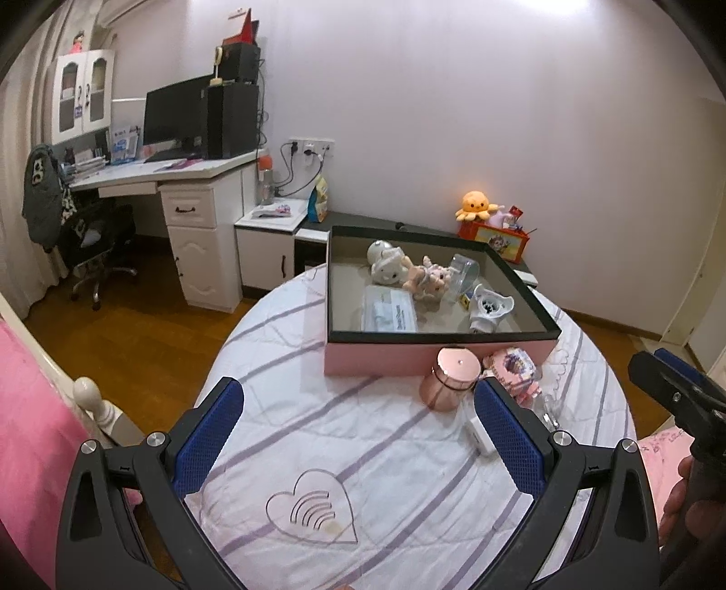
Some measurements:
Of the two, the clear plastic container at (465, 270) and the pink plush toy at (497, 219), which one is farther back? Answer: pink plush toy
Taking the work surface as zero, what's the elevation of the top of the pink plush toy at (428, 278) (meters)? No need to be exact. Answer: 0.06
